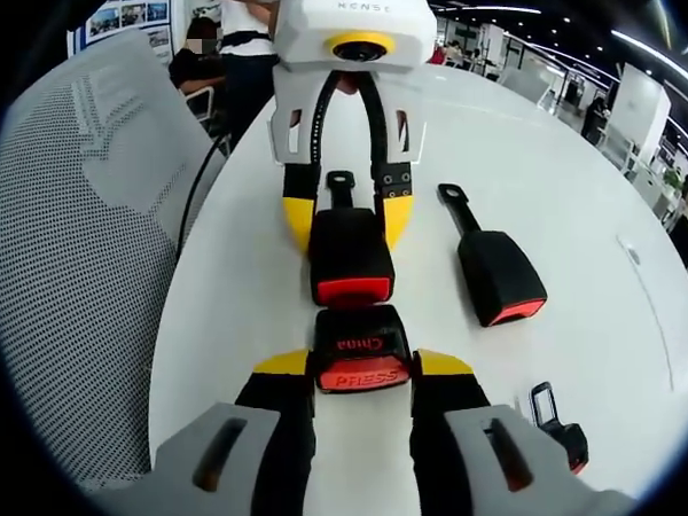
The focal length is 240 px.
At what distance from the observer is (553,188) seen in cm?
25.9

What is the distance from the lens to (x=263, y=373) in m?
0.086

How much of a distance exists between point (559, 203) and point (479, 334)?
0.874 feet

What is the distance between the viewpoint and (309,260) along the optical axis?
0.596 ft

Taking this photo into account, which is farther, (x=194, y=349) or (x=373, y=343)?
(x=194, y=349)

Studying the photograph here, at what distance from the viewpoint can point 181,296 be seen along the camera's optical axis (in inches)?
6.29

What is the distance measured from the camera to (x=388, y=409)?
0.117 metres

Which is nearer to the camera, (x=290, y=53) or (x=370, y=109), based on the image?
(x=290, y=53)

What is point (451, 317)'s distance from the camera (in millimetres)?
152

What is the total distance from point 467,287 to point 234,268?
0.178 m

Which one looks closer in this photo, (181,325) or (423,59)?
(423,59)

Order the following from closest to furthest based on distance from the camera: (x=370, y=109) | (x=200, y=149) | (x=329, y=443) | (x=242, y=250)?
(x=329, y=443), (x=370, y=109), (x=242, y=250), (x=200, y=149)

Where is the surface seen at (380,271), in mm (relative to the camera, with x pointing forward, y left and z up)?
(140, -21, -8)

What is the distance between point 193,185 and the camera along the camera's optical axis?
231 mm

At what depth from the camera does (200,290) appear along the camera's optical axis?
16.4 cm

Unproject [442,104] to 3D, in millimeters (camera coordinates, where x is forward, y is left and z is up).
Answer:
(443, -221, 349)

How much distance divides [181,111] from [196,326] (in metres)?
0.246

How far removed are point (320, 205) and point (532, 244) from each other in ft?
0.710

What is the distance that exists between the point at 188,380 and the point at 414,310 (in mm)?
161

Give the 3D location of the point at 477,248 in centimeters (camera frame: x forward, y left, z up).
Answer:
(15.9, -9.7, 0.7)

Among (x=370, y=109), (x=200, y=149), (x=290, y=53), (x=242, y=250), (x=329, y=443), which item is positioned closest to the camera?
(x=290, y=53)

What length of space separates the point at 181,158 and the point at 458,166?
33.7 cm

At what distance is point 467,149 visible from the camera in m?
0.305
